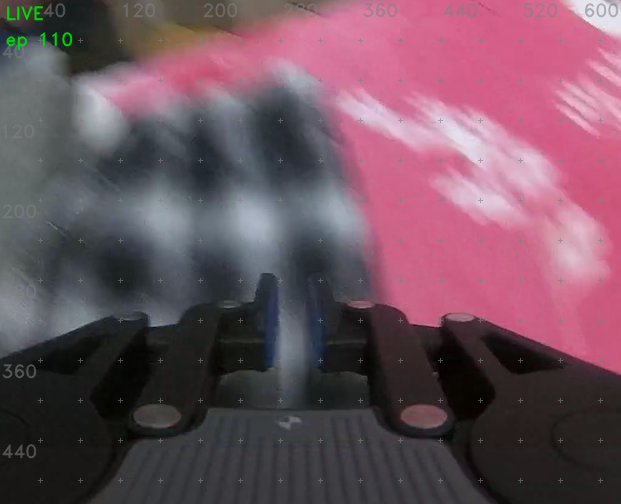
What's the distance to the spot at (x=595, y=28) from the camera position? 32.6 cm
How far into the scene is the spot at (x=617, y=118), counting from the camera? 28.0 cm
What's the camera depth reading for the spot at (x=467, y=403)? 7.3 cm
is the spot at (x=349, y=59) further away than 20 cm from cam yes
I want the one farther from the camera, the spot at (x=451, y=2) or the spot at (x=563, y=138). the spot at (x=451, y=2)
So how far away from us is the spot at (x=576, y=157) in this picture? 27.0 cm
